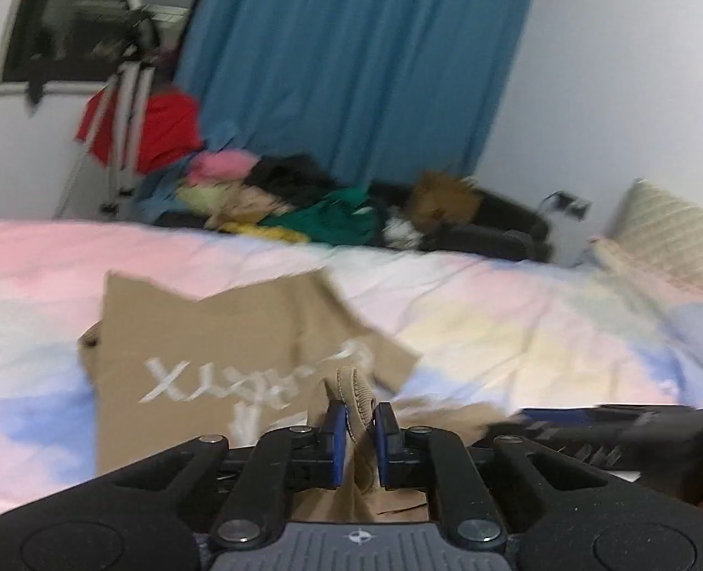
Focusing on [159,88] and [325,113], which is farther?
[325,113]

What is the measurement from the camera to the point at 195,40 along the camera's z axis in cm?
127.4

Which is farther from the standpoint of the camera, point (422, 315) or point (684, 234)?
point (684, 234)

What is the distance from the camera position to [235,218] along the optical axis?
1.292m

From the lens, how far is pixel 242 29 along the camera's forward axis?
4.448 feet

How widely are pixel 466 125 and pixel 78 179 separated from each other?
6.482 ft

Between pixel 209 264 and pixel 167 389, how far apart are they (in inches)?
11.80

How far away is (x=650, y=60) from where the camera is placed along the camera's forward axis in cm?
132.2

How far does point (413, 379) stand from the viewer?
450 mm

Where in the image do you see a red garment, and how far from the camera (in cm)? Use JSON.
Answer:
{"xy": [169, 128], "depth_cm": 118.0}

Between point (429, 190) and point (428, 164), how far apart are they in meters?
0.315

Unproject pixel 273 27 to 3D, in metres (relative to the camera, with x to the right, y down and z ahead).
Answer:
(-0.320, -1.060, 1.425)

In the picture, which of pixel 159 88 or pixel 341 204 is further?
pixel 341 204

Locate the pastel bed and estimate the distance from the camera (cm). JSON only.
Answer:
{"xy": [548, 326], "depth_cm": 74.8}

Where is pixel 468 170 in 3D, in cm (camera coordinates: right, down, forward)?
(69.4, -69.3, 232.6)

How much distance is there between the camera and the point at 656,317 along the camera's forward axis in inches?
43.54

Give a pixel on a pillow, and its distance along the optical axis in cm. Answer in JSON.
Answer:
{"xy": [696, 243], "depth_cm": 112.9}

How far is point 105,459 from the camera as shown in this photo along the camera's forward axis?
21.0cm

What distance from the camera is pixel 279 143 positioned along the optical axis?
172.5 centimetres

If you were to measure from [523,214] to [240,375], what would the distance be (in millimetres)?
1879

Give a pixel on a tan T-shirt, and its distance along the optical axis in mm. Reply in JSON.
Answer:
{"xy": [225, 347], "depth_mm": 356}
